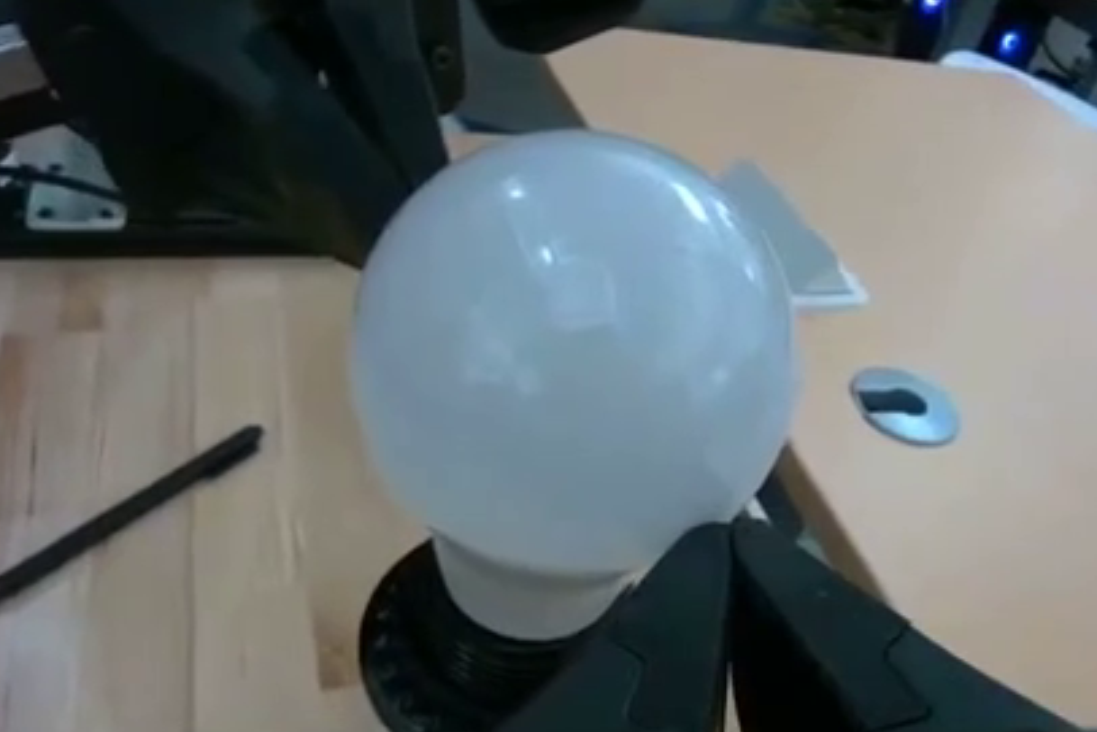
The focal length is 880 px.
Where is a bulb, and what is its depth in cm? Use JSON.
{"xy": [576, 360], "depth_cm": 11.2}
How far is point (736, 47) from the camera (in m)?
1.058
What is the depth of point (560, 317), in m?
0.112
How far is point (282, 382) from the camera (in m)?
0.472
